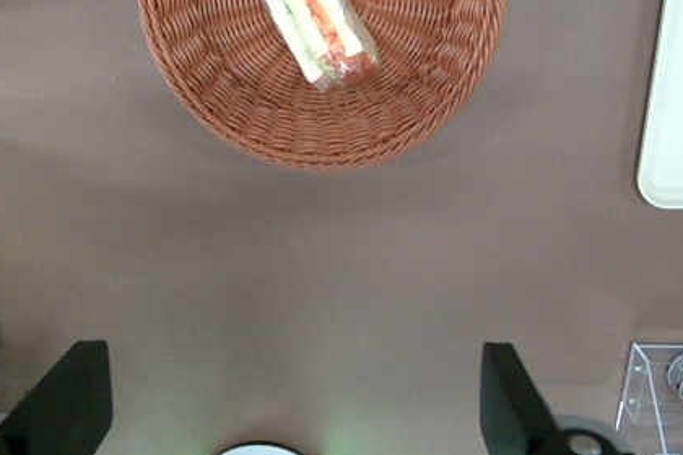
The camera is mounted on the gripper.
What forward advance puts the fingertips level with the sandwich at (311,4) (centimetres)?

32.2

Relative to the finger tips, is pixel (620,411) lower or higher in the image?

lower

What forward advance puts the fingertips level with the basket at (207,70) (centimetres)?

40.1

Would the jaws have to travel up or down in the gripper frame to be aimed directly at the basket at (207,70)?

up

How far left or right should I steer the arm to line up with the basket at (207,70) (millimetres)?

left 108

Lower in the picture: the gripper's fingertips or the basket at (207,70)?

the gripper's fingertips

